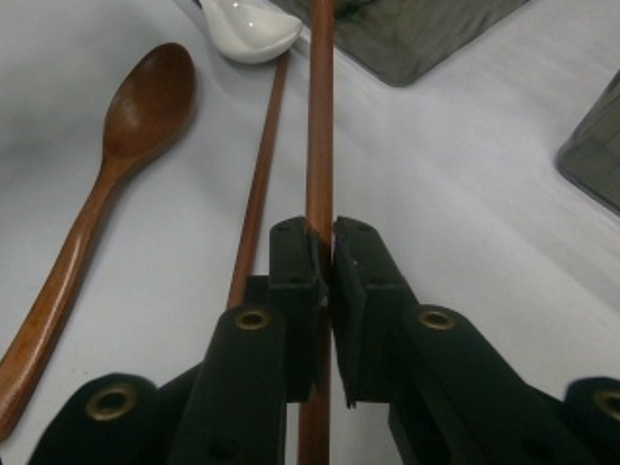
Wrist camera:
### What's the distance from my viewpoint to the long brown wooden chopstick at x=320, y=117 (cm)?
10.0

### Estimate depth: the spot at pixel x=155, y=363. In cm, please.
14.9

### Where along the depth axis is the spot at pixel x=419, y=264, counting from the camera (cm)?
16.5

### Say whether the spot at pixel x=597, y=49 sits closer to the lens than the spot at pixel x=59, y=405 does.
no

